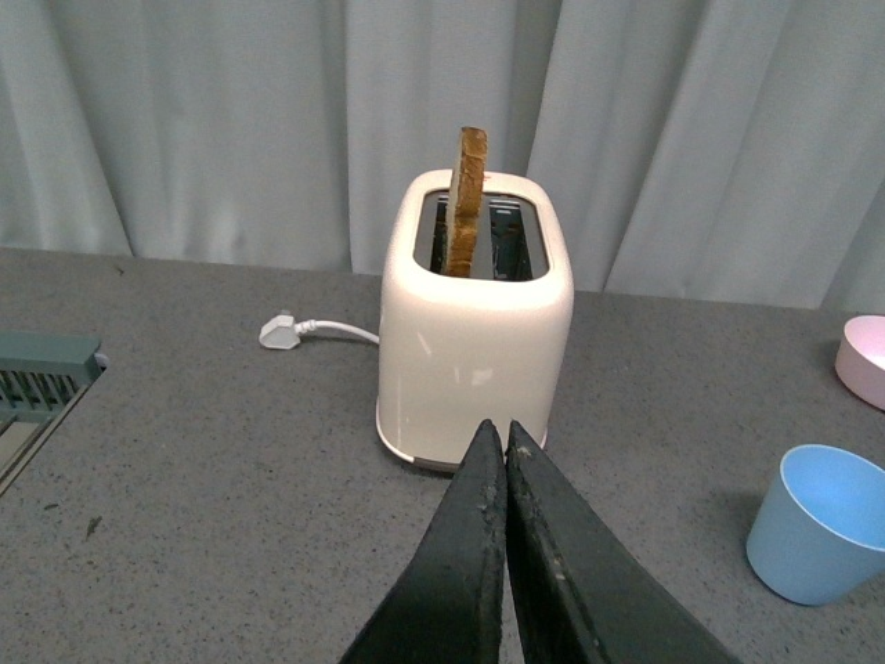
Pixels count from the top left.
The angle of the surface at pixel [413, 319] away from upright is 3°.
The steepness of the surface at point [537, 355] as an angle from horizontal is 89°.
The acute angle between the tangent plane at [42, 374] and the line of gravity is 5°.
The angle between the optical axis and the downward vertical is 55°.
